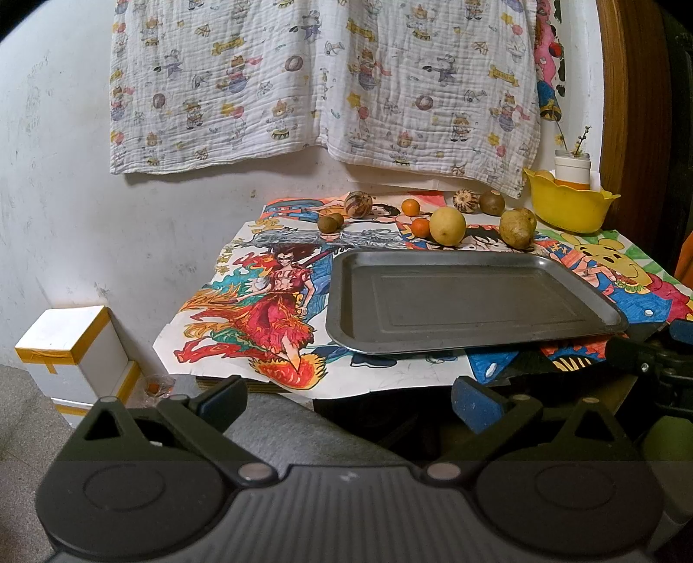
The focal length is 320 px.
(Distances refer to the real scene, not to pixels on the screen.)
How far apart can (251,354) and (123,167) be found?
0.657 meters

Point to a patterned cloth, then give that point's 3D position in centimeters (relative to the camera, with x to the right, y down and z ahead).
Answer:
(321,82), at (-5.5, -41.4, 50.9)

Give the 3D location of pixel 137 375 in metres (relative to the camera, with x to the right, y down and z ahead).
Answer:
(-0.716, 0.253, 0.885)

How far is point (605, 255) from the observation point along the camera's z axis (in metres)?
0.442

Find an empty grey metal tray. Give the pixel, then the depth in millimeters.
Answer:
(477,342), 231 millimeters

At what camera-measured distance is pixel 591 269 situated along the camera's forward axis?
1.112 feet

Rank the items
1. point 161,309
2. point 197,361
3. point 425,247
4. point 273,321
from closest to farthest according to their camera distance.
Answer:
1. point 197,361
2. point 273,321
3. point 425,247
4. point 161,309

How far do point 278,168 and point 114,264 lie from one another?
1.778 ft

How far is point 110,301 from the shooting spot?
2.526 ft

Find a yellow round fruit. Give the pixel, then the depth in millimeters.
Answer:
[448, 225], 421 millimeters

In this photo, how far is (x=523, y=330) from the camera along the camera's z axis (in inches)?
10.53

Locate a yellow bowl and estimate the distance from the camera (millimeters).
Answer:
(568, 208), 489 millimeters

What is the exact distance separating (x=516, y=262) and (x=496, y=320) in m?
0.154

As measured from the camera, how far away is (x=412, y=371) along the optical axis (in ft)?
0.726

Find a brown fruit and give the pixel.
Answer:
(492, 202)

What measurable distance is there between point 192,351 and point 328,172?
20.05 inches

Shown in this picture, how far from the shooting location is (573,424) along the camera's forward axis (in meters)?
0.067

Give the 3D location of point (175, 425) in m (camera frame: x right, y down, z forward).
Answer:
(-0.047, 0.034, 0.072)

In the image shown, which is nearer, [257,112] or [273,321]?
[273,321]

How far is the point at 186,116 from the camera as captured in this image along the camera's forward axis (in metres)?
0.527

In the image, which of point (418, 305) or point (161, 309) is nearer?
point (418, 305)

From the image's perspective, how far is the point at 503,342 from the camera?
9.07 inches
